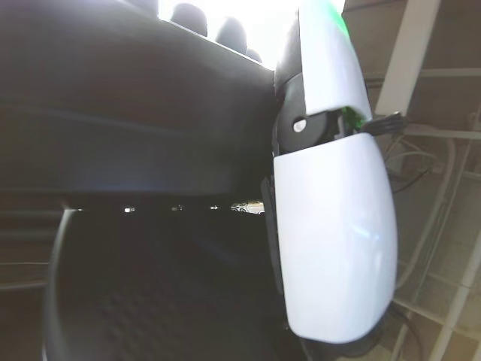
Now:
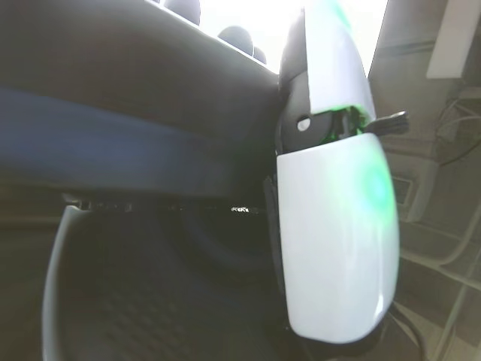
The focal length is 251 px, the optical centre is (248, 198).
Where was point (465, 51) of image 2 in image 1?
[410, 90]
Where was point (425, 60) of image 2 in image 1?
[374, 95]
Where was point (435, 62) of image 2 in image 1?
[383, 97]
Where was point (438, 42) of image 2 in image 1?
[386, 79]
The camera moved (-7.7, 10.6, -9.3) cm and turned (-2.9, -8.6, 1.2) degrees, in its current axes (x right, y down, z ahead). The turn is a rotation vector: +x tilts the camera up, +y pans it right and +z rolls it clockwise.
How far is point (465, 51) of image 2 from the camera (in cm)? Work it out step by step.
In image 1: (410, 90)
Lens distortion: too large to triangulate
Estimated depth ~ 154.2 cm
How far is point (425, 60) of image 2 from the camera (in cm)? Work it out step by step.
In image 1: (374, 95)
Lens distortion: too large to triangulate
Estimated depth ~ 171.9 cm
